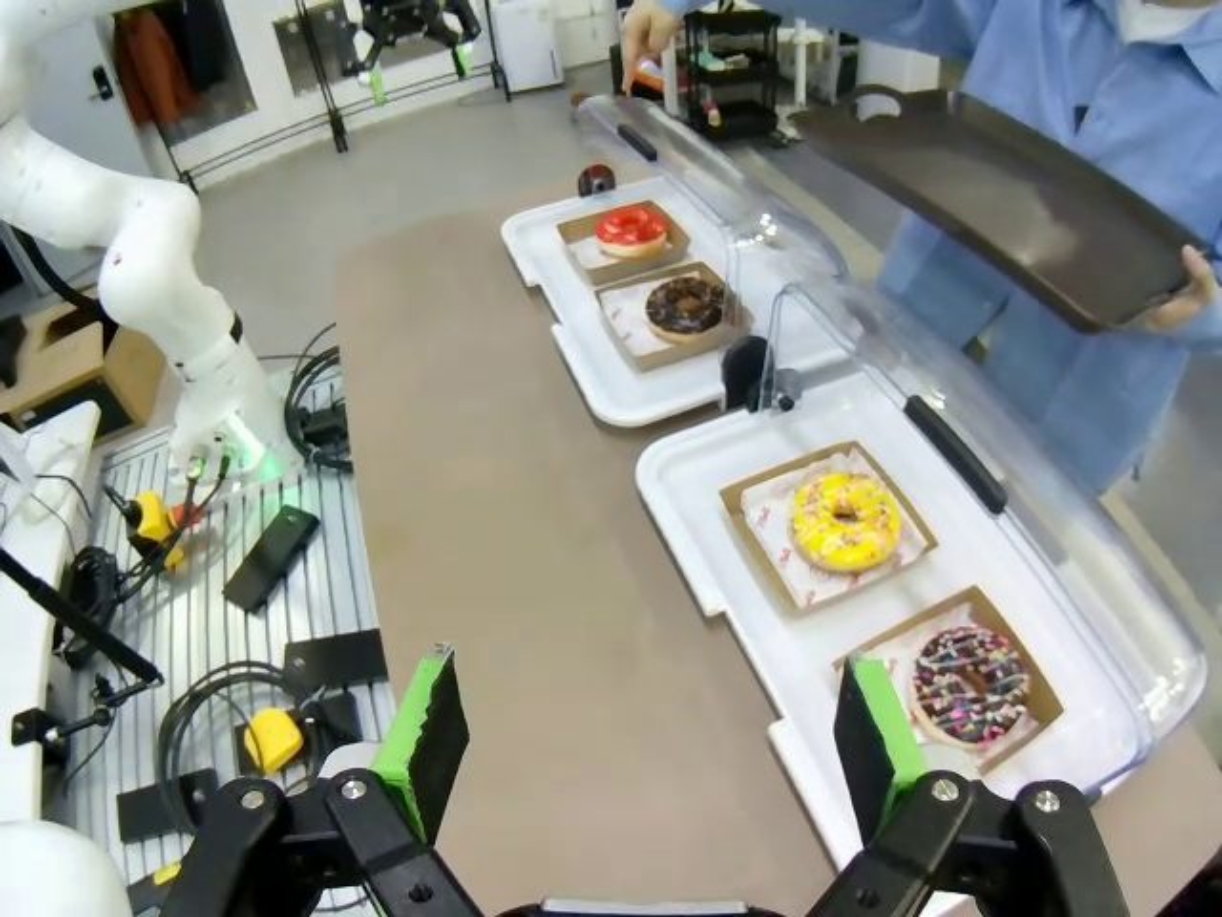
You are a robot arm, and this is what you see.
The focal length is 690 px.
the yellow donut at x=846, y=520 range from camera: 21.5 inches
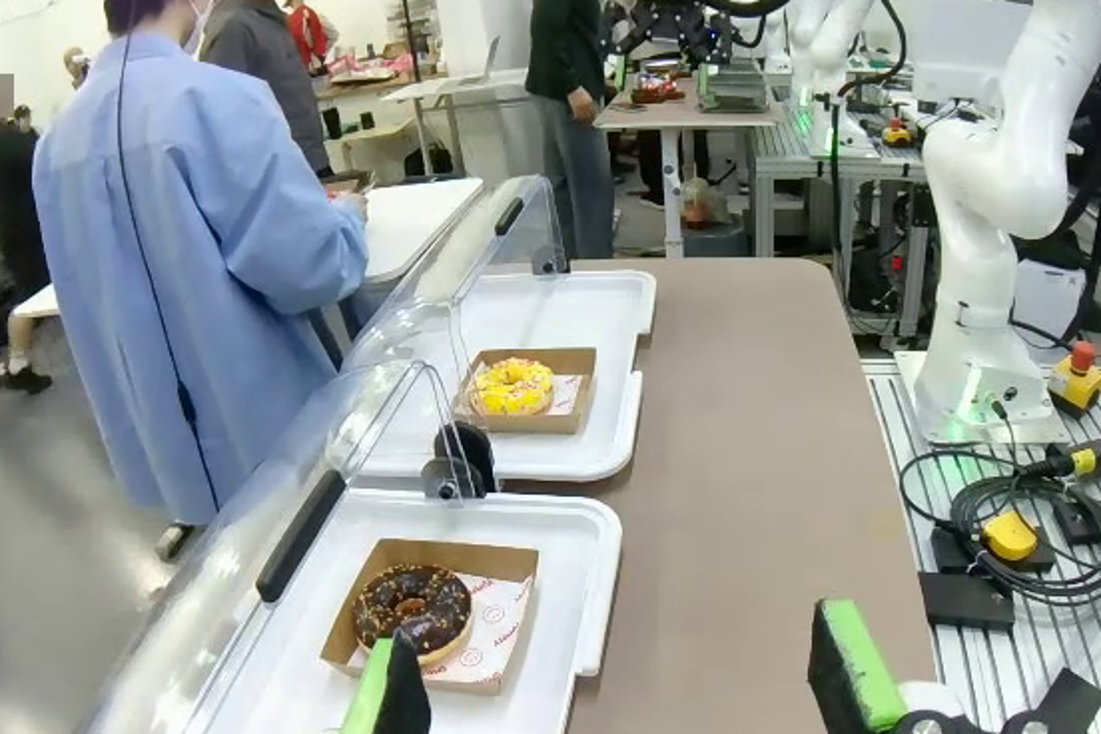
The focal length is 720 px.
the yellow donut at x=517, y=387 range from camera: 30.2 inches
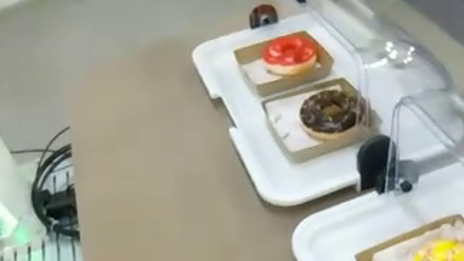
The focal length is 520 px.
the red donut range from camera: 33.7 inches
